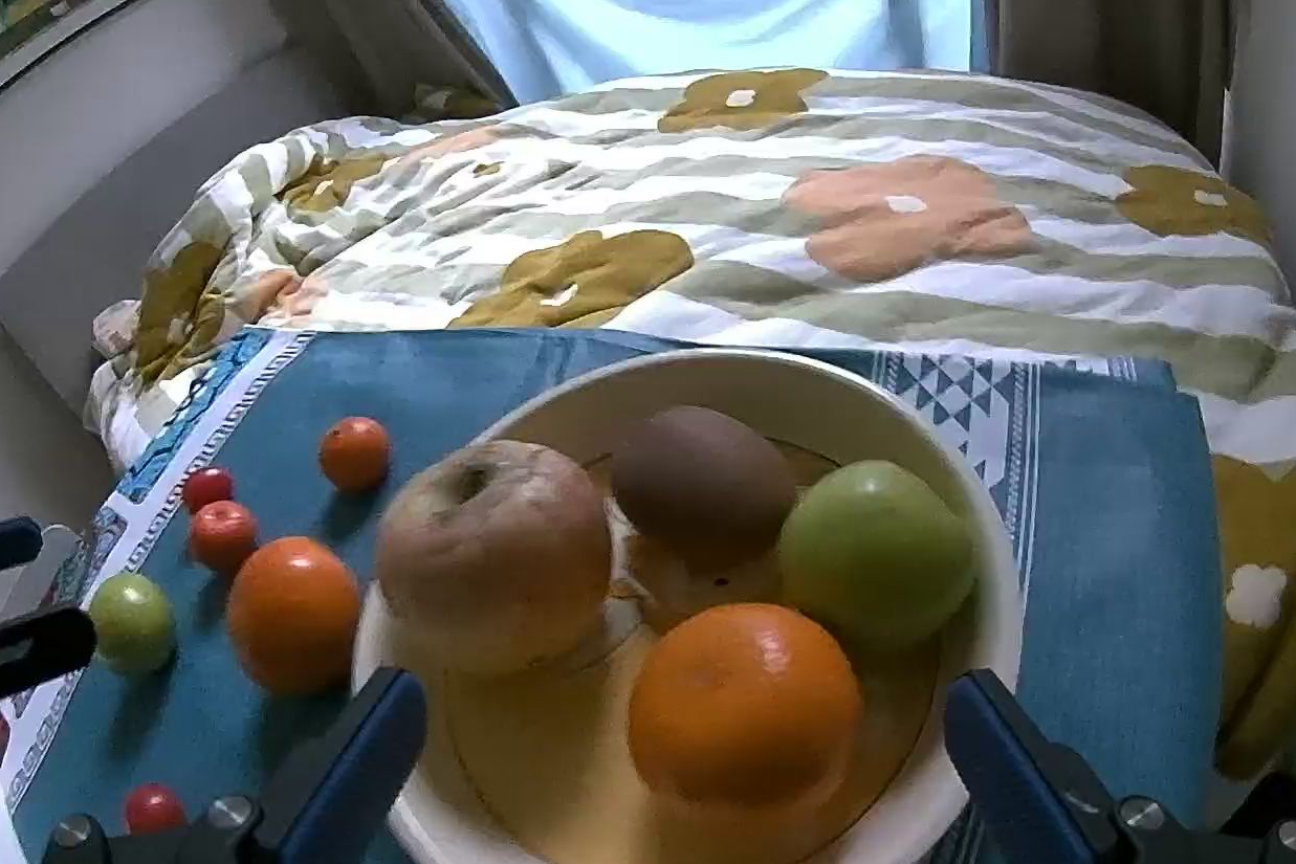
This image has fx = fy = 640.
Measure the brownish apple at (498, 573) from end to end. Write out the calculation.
Actual size ~ 6.7 cm
Opposite edges: (470, 447), (520, 668)
Apparent size = sqrt((520 - 470)**2 + (668 - 447)**2) = 227 px
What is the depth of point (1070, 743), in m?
0.146
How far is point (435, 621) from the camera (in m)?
0.166
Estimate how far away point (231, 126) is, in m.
1.109
